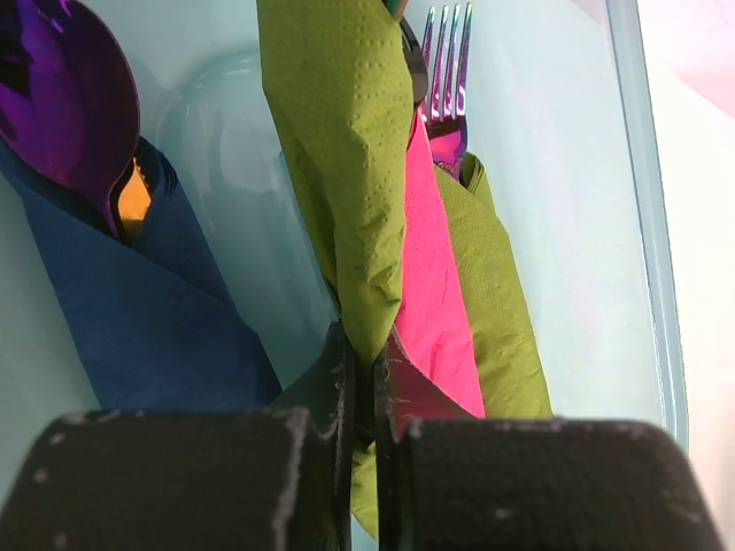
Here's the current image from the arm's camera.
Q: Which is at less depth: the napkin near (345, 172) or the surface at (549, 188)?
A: The napkin near (345, 172)
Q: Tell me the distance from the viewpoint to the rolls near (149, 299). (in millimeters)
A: Roughly 130 millimeters
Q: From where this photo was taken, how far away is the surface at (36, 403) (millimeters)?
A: Roughly 121 millimeters
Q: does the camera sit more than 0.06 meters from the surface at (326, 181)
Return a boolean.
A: True
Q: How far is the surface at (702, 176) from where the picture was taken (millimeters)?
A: Roughly 381 millimeters
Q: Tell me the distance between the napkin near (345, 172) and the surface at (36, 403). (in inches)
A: Roughly 4.2 inches
